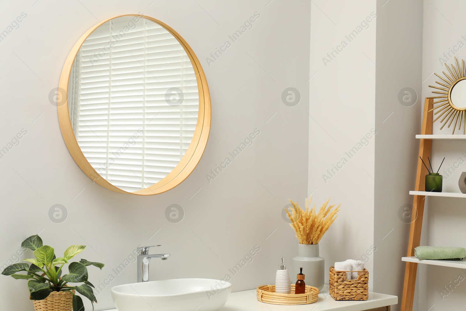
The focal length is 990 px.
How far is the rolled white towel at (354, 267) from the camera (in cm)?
408.6
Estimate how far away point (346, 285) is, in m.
4.056
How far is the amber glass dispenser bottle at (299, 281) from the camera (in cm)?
403.5
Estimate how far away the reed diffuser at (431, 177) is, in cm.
431.1
